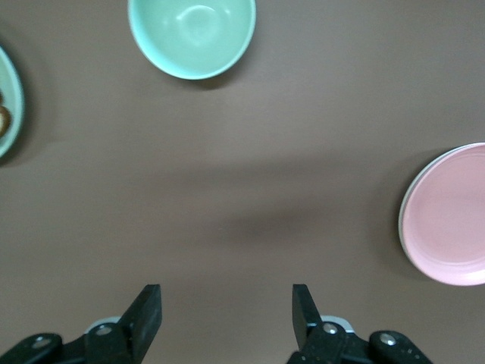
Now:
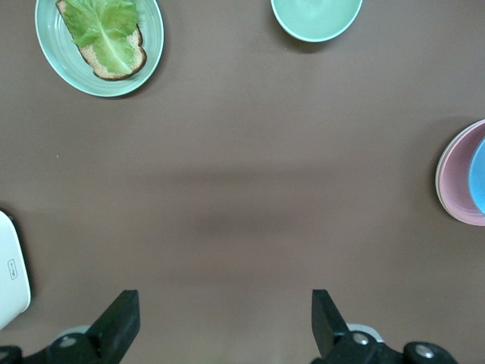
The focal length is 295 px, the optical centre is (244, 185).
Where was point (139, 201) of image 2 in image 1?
[35, 286]
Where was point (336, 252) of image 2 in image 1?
[286, 331]
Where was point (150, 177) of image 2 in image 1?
[44, 257]
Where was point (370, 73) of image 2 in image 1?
[297, 107]
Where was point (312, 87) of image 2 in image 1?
[224, 133]
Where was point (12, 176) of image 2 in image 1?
out of view
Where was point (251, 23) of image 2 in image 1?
[135, 61]
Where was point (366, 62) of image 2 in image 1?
[288, 95]
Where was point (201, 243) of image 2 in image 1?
hidden
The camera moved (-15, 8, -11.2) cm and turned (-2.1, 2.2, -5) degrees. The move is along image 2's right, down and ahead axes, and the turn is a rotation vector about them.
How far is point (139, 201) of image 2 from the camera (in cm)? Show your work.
Same point in image 1: (35, 286)
Lens distortion: small
With the camera's turn undone = (35, 286) rotated by (2.1, -2.2, 5) degrees = (12, 257)
Parallax in x = 12 - 139 = -127 px
Pixels from centre = 12 - 244 = -232 px
Depth = (focal length * move right - pixels from centre * move ahead) / parallax = (295 * (-15) - (-232) * (-11.2)) / (-127) = (-4425 - 2598.4) / (-127) = -7023.4 / (-127) = 55.3 cm
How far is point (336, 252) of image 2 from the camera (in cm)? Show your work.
Same point in image 1: (286, 331)
Lens distortion: small
With the camera's turn undone = (286, 331) rotated by (2.1, -2.2, 5) degrees = (262, 320)
Parallax in x = 262 - 336 = -74 px
Pixels from centre = 262 - 244 = 18 px
Depth = (focal length * move right - pixels from centre * move ahead) / parallax = (295 * (-15) - 18 * (-11.2)) / (-74) = (-4425 - (-201.6)) / (-74) = -4223.4 / (-74) = 57.1 cm
